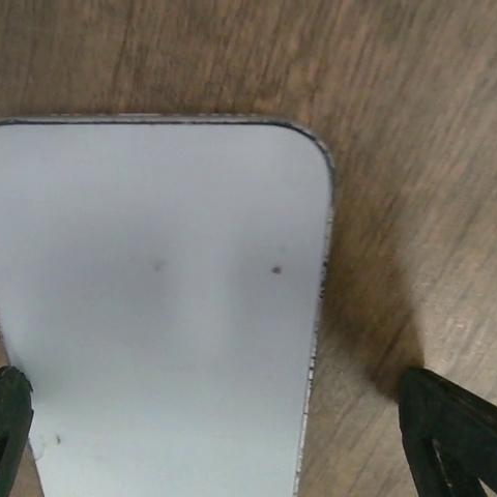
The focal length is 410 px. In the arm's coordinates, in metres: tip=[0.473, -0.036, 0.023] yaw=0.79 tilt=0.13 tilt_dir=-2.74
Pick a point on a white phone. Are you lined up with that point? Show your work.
White phone: pixel (153, 245)
Spot straight below the gripper: (214, 394)
Error right in the image ~ -0.013 m
Error up in the image ~ 0.038 m
Image right, in the arm's axes = (cos(yaw), sin(yaw)) = (cos(0.79), sin(0.79)) = (0.704, 0.710)
Image up, in the arm's axes = (-sin(yaw), cos(yaw)) = (-0.710, 0.704)
Move = error right * image right + error up * image up = -0.013 * (0.704, 0.710) + 0.038 * (-0.710, 0.704) = (-0.036, 0.018) m
Target = tip + move = (0.473, -0.036) + (-0.036, 0.018) = (0.437, -0.018) m
Length of the move = sqrt((-0.036)**2 + 0.018**2) = 0.040 m
Lined up (within 0.02 m)? 0.040 >= 0.02, so no
